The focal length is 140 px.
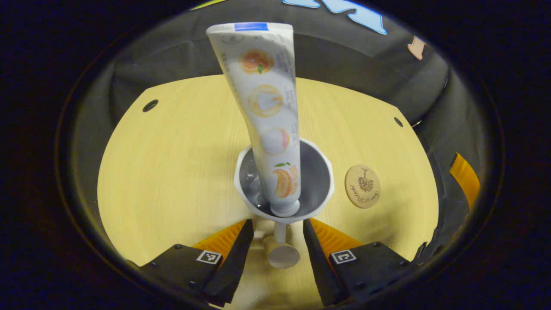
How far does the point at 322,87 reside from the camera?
38.9 cm

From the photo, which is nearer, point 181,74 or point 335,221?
point 335,221

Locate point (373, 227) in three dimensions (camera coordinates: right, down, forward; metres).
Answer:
(0.195, 0.156, 0.191)

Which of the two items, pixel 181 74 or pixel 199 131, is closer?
pixel 199 131

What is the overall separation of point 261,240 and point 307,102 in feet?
1.157

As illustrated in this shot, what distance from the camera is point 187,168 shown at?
0.625 ft

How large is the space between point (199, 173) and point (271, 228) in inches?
5.70

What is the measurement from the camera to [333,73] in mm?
381

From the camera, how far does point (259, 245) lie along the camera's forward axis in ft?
0.519

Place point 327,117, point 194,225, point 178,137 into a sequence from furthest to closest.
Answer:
point 327,117 > point 178,137 > point 194,225

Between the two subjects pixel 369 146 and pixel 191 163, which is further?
pixel 369 146

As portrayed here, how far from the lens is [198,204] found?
0.167 m

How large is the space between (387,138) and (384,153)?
8.8 cm

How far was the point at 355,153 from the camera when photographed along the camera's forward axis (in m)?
0.265

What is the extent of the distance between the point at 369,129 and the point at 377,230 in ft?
1.006

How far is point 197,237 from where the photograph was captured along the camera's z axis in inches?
5.63

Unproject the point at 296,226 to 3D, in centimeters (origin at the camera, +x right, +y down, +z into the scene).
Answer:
(3.1, 11.6, 18.3)

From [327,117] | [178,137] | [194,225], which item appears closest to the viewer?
[194,225]

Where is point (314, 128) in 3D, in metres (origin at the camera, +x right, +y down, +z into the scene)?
(0.082, -0.074, 0.279)

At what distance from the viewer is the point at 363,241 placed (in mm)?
175

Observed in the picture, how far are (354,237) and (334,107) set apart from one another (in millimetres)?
362

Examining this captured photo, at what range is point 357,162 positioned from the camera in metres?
0.254

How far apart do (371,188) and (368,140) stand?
0.149 m
